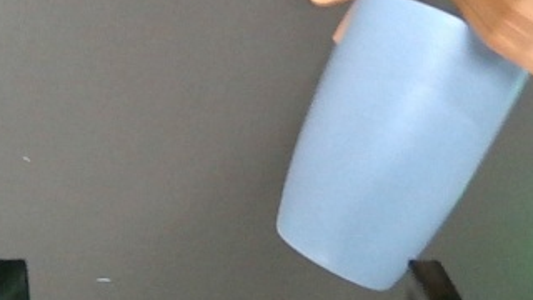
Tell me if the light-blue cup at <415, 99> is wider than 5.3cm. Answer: Yep
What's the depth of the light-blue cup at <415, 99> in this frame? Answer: 24.1cm
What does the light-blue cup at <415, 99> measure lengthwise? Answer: 11.2cm
